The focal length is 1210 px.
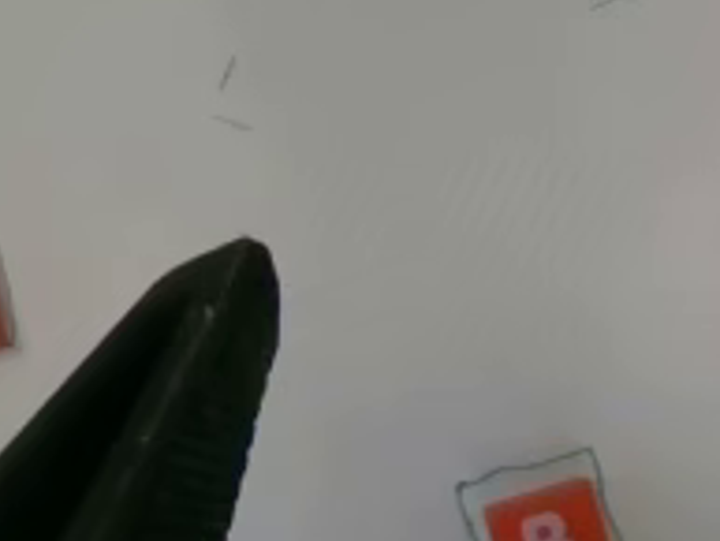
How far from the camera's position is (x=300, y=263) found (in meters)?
0.342

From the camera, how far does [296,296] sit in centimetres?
34.1

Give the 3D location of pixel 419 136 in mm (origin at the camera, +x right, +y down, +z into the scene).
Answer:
(18, -37, 345)

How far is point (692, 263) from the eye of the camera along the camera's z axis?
339 mm

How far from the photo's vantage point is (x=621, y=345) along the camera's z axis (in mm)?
337

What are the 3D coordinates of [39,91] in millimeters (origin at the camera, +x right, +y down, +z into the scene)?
(-82, -47, 349)

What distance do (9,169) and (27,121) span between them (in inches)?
0.54

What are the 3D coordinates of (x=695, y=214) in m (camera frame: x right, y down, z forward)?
(0.098, -0.017, 0.341)

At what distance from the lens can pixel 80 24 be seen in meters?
0.350

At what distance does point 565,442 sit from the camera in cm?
33.5

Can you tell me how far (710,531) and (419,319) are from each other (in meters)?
0.103

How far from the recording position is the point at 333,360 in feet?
1.112

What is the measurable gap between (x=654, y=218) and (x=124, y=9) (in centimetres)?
15.6

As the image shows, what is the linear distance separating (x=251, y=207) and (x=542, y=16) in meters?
0.098

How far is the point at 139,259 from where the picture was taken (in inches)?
13.51

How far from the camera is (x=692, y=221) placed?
13.40 inches

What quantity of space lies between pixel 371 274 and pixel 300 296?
2.0 cm

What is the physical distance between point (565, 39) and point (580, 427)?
0.112 metres
